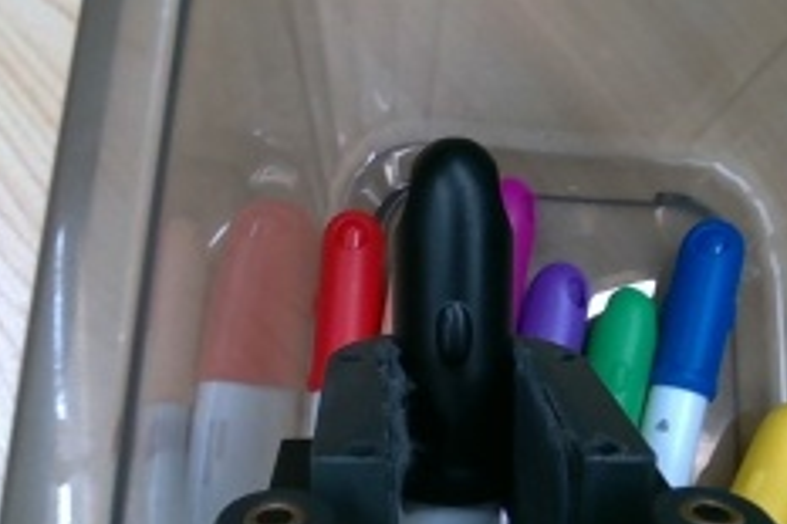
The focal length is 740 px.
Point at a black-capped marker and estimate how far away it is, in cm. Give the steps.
Pixel: (454, 278)
Endpoints: (454, 140), (454, 505)
Size in the image = 505 - 140 = 365 px
True size ≈ 5.3 cm
Depth = focal length * true size / size in the image = 740 * 5.3 / 365 = 10.7 cm
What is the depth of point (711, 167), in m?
0.208
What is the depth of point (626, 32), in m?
0.197
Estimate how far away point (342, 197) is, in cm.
20.1
